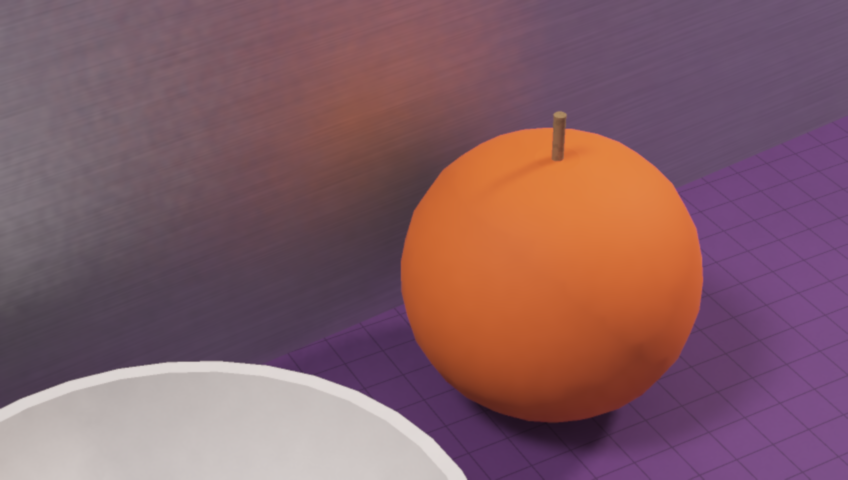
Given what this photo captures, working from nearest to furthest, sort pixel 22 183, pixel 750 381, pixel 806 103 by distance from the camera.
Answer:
1. pixel 22 183
2. pixel 750 381
3. pixel 806 103

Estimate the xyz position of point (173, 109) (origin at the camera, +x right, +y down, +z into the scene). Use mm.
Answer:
(-48, -25, 319)

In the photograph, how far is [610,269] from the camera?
12.48 inches

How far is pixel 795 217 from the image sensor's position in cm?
41.4

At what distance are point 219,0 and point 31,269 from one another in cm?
6.3

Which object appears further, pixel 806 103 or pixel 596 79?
pixel 806 103

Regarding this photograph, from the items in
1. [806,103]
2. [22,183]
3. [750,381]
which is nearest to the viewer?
[22,183]

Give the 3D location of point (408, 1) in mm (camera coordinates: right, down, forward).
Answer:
(-3, -49, 340)

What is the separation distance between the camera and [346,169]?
353 millimetres

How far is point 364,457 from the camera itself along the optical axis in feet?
1.002

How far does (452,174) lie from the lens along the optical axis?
0.337 m

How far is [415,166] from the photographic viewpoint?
0.365m

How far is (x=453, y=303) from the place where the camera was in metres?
0.324

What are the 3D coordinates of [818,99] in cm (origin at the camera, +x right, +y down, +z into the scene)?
(10.5, -3.8, 44.2)

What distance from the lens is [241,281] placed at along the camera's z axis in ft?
1.154

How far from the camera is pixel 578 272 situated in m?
0.316

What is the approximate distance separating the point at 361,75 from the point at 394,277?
5.6 centimetres

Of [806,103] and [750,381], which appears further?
[806,103]

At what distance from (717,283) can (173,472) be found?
14.4cm

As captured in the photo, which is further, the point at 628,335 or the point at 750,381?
the point at 750,381

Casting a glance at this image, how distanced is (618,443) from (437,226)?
62 mm

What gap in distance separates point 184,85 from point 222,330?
0.204ft

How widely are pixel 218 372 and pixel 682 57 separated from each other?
0.152 m
